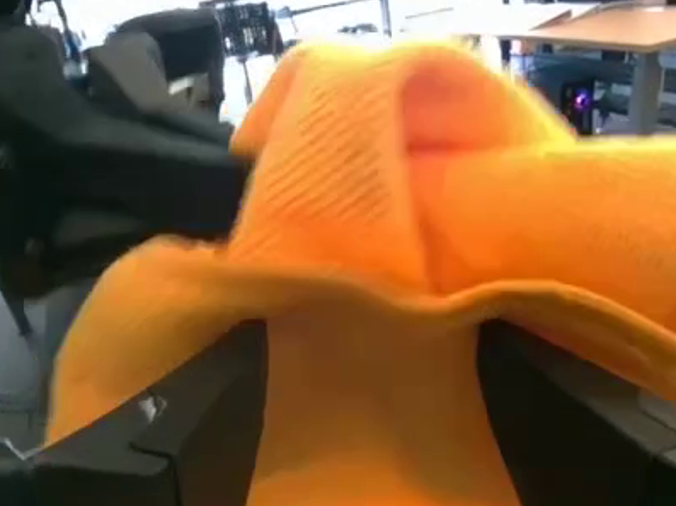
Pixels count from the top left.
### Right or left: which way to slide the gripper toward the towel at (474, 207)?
right

